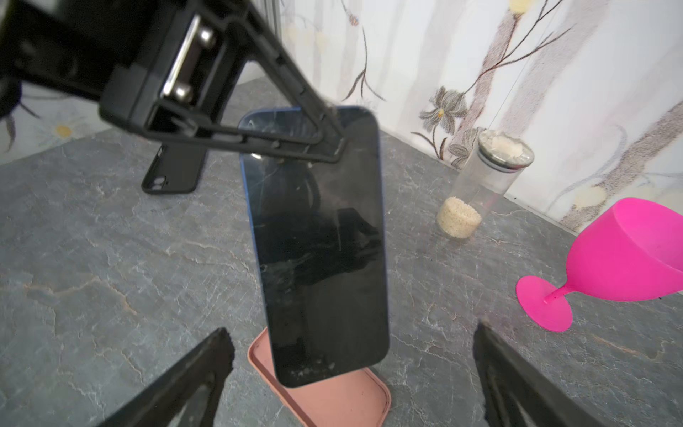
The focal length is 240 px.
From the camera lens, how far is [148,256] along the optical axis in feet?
1.050

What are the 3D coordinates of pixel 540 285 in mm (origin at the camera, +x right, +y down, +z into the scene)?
(283, 113, 361)

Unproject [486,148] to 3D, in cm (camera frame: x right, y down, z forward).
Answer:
(16.8, -6.5, 29.9)

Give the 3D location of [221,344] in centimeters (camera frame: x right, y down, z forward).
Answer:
(-4.7, 4.7, 8.8)

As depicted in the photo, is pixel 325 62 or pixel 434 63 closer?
pixel 434 63

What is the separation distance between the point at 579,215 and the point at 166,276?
2.260 feet

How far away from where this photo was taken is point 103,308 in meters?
0.276

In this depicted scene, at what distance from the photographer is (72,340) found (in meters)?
0.254

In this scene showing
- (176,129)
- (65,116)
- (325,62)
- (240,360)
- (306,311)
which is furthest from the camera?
(325,62)

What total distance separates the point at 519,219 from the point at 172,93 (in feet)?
1.724

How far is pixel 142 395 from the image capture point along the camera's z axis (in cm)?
6.1

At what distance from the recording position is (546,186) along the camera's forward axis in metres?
0.468

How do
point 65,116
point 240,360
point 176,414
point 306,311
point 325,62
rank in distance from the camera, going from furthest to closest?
point 325,62 → point 65,116 → point 240,360 → point 306,311 → point 176,414

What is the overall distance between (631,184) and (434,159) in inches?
12.40

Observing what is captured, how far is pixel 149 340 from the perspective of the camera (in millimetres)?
262

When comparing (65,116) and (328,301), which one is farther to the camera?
(65,116)

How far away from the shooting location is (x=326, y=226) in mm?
135

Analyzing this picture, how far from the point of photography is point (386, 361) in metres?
0.276

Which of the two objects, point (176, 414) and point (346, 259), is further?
point (346, 259)

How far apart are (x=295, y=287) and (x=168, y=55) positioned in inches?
4.38

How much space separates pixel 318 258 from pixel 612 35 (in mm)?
494

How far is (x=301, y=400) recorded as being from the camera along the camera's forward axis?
9.65 inches

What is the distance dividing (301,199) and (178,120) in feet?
0.198
